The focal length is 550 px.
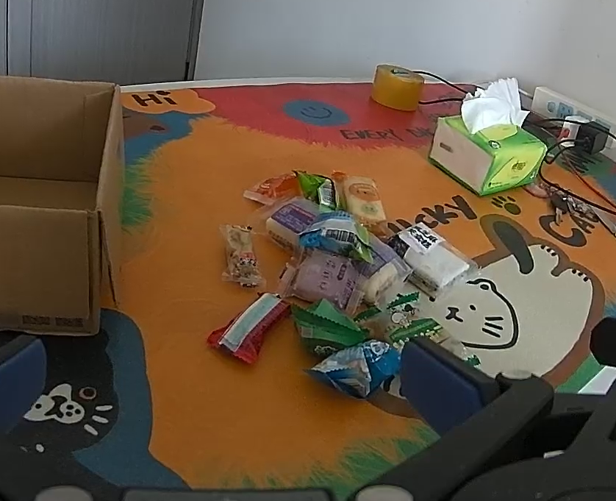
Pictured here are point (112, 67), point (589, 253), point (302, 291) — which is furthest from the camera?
point (112, 67)

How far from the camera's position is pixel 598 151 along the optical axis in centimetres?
86.1

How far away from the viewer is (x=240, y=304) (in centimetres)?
39.0

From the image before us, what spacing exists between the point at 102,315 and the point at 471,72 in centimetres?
105.0

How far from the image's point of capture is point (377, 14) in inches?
52.50

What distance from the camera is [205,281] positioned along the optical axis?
0.404 m

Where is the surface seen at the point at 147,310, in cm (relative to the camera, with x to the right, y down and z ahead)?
(-10.9, 4.2, 36.4)

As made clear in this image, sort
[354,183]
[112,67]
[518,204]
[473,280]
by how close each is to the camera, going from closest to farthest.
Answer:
[473,280] → [354,183] → [518,204] → [112,67]

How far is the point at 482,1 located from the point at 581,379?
947 millimetres

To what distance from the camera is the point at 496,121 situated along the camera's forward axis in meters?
0.641

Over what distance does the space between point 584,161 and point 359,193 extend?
1.781 ft

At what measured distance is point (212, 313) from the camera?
0.376m

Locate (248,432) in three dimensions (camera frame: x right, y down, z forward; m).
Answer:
(-0.032, 0.106, 0.303)

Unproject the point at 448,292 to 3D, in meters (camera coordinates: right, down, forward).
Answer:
(0.121, 0.036, 0.457)

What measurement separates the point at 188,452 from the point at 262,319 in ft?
0.352

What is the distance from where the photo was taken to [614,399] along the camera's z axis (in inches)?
3.34

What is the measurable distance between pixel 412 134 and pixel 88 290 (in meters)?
0.555

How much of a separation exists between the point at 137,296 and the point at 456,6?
3.512 ft

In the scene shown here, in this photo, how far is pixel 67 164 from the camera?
44.6 cm

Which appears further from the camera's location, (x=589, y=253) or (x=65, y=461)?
(x=589, y=253)

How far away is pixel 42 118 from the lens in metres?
0.416

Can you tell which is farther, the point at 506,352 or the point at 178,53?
the point at 178,53

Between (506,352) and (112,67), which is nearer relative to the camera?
(506,352)
